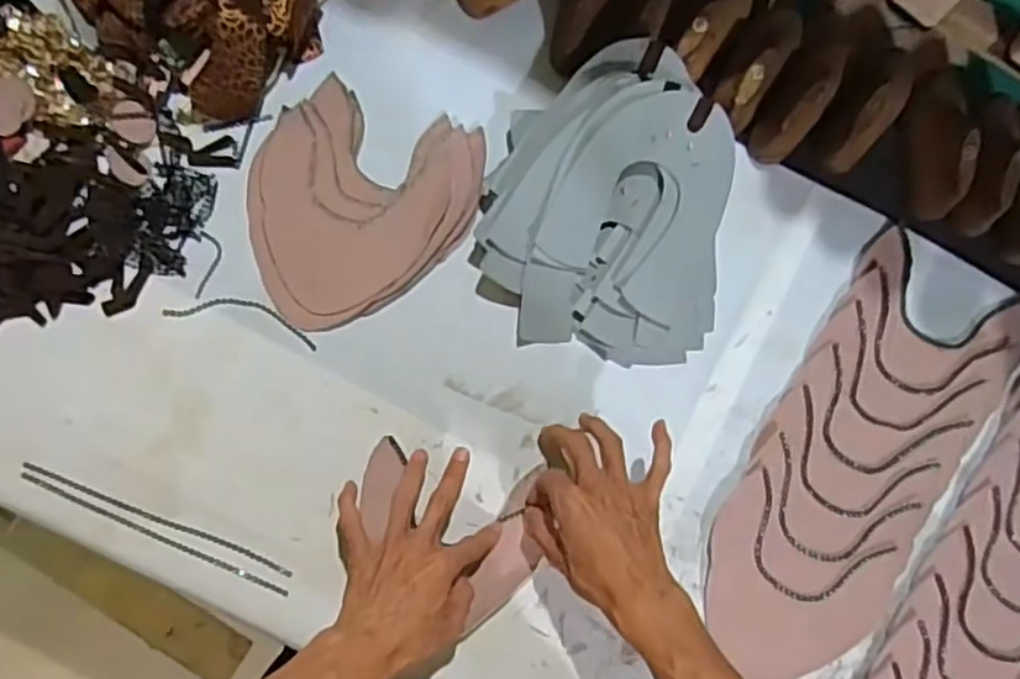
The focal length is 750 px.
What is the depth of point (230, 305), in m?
0.64
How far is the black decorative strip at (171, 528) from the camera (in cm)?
61.8
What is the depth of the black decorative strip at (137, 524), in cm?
61.7
